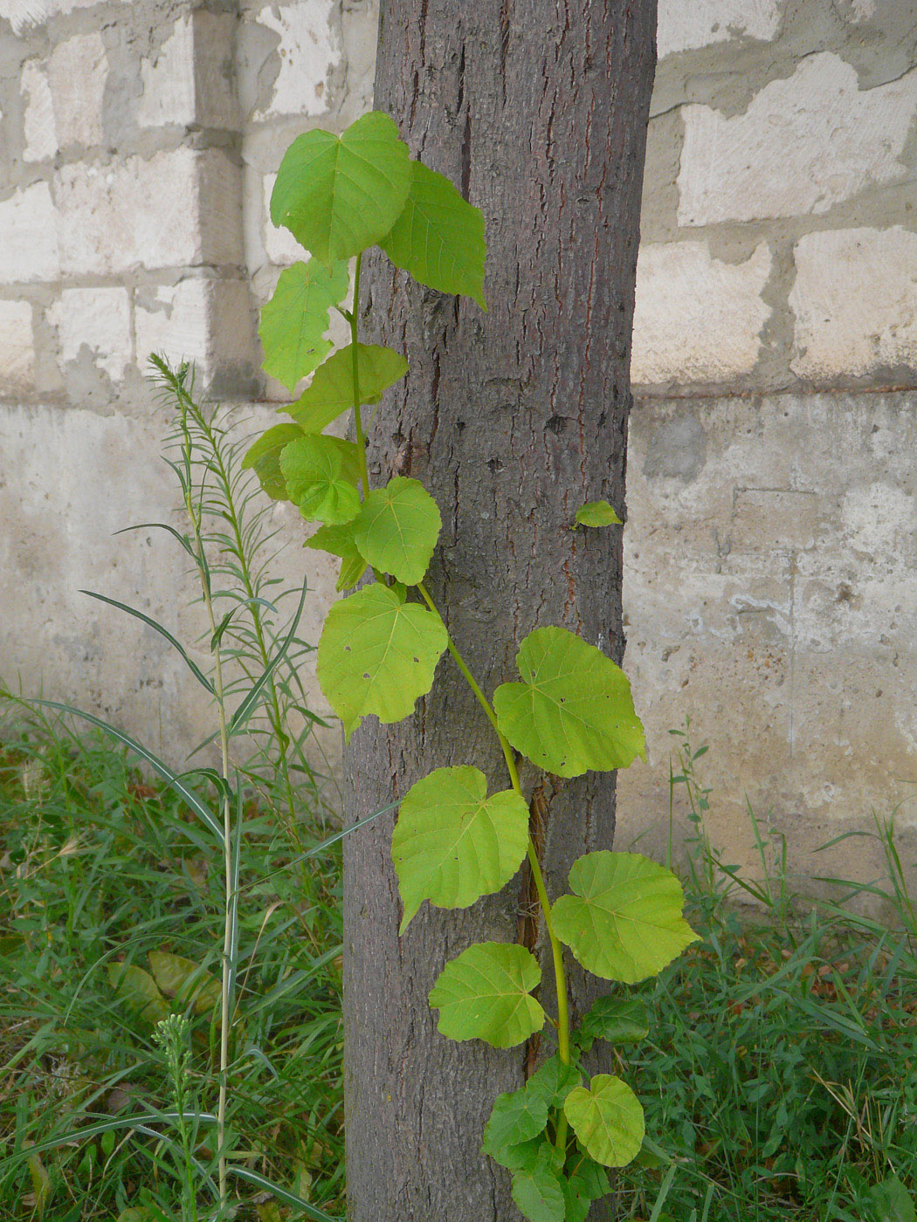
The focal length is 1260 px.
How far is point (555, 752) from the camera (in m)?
0.739
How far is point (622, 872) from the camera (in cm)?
78.4
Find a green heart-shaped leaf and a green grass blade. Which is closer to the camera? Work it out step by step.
Green heart-shaped leaf: at (456, 840), depth ≈ 73.5 cm
Green grass blade: at (148, 759), depth ≈ 83.7 cm
Depths: 73.5 < 83.7
Closer: green heart-shaped leaf
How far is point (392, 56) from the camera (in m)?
0.771
